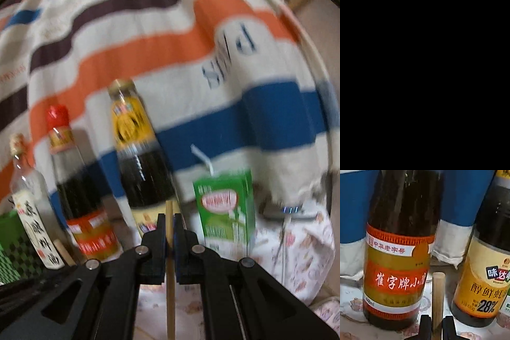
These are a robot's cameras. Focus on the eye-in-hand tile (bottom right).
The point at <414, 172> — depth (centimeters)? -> Roughly 13.9 cm.
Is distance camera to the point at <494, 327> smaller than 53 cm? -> Yep.
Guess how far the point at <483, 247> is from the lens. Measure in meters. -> Roughly 0.186 m.
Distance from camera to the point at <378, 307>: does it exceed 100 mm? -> Yep.
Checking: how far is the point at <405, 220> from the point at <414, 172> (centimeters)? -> I'd say 3.8 cm.
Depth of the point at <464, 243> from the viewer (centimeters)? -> 20.6 cm or so.
